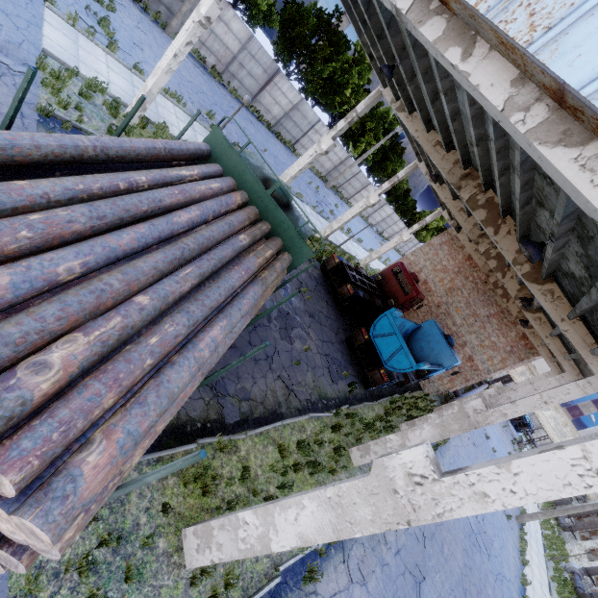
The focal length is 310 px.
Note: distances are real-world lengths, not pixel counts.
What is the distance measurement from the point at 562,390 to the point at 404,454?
24.1 feet

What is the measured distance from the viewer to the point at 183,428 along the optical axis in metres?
6.73

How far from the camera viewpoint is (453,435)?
9546mm

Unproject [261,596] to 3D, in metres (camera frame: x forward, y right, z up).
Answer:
(6.23, -0.77, -5.99)

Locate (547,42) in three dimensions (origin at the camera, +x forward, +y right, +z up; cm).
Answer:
(332, 267, 276)

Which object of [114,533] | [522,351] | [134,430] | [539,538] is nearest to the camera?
[134,430]

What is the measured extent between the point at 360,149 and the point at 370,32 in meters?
27.7

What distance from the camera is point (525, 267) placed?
924 cm

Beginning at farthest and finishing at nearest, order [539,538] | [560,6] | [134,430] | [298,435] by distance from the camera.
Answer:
[539,538] → [298,435] → [560,6] → [134,430]

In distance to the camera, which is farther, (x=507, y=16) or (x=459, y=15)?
(x=459, y=15)

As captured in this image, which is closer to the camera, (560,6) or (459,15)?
(560,6)

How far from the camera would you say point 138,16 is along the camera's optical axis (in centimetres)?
1657

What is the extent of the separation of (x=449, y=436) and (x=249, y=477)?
20.4 feet

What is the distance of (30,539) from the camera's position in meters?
1.98

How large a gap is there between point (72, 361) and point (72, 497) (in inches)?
37.2

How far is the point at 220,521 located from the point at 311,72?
3363cm

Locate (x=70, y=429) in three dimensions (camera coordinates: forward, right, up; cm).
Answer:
(222, -165, -94)

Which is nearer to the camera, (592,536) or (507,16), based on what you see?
(507,16)

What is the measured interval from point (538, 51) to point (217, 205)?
4.57 metres

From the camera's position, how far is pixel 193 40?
941cm

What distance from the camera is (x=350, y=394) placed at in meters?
13.6

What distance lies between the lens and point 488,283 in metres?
21.8

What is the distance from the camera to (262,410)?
29.3 ft
